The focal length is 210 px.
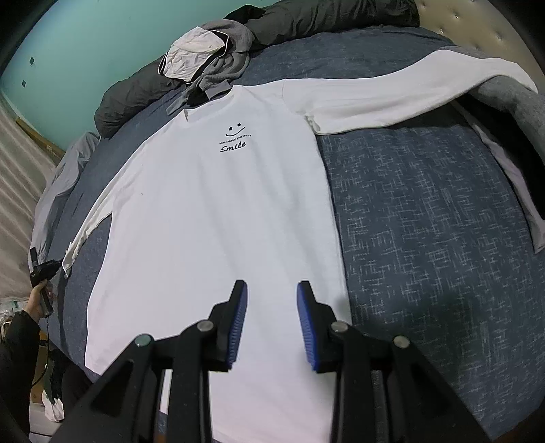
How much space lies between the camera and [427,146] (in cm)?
20.9

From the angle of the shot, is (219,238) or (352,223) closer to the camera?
(352,223)

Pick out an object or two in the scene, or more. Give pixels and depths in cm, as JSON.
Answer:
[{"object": "bed", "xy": [425, 222], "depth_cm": 17.6}, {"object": "white shirt", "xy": [217, 218], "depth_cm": 28.2}]

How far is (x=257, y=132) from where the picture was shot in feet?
1.098

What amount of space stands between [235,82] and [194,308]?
0.632 meters

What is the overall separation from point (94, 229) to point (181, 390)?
645 mm

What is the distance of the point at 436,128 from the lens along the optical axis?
211 mm

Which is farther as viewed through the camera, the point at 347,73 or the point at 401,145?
the point at 347,73

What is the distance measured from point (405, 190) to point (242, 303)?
0.212m

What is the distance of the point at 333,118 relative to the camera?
291 mm

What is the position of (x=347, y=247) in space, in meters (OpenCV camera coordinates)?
(0.075, 0.013, 0.201)

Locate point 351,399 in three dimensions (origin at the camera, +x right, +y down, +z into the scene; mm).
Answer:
(22, 45, 41)

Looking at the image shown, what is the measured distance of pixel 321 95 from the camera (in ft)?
1.054

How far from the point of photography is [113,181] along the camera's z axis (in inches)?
19.54

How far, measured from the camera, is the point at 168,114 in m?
0.585

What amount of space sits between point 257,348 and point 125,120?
49.31 inches

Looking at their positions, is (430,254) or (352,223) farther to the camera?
(352,223)

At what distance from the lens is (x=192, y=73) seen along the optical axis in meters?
0.621
